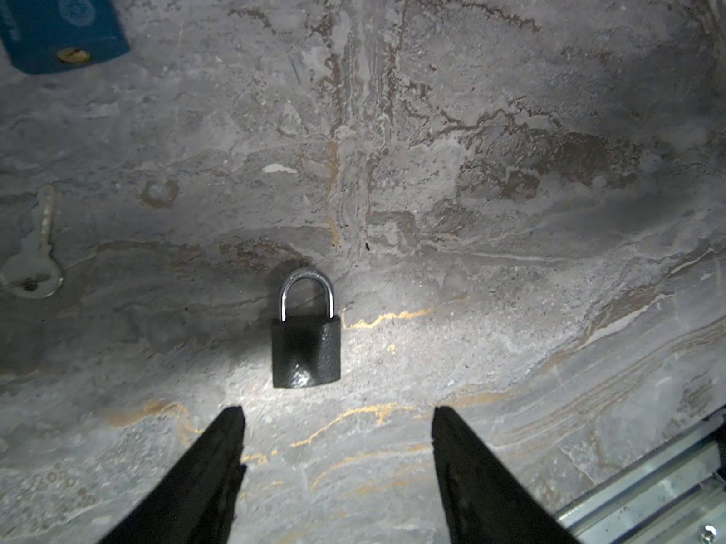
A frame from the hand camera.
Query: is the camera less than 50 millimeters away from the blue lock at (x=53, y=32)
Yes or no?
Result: No
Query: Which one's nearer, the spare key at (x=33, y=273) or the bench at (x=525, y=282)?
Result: The spare key is closest.
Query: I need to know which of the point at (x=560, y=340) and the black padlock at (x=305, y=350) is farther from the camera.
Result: The point at (x=560, y=340) lies farther out.
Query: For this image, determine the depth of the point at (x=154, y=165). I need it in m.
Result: About 0.119 meters.
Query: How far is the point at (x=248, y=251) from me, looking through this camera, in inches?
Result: It's about 5.3 inches away.
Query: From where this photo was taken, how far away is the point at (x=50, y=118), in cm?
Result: 10.6 centimeters or so.
